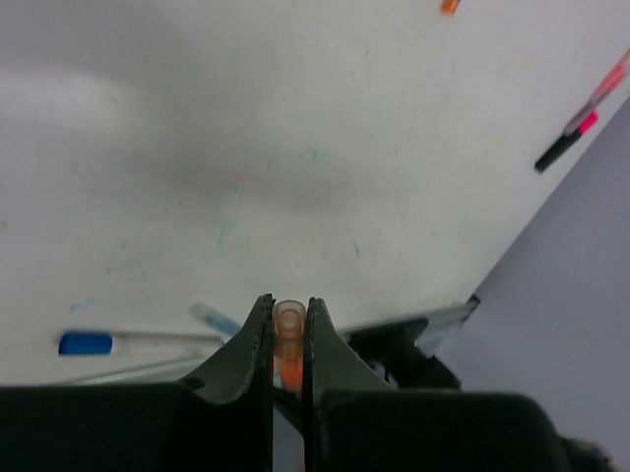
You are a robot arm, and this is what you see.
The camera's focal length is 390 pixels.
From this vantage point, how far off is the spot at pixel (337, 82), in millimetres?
271
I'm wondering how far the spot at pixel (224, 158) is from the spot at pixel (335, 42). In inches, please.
4.2
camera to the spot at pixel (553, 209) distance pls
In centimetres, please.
71.3
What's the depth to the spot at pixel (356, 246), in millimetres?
416
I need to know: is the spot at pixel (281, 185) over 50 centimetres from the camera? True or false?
False
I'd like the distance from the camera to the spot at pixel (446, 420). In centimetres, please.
3.2
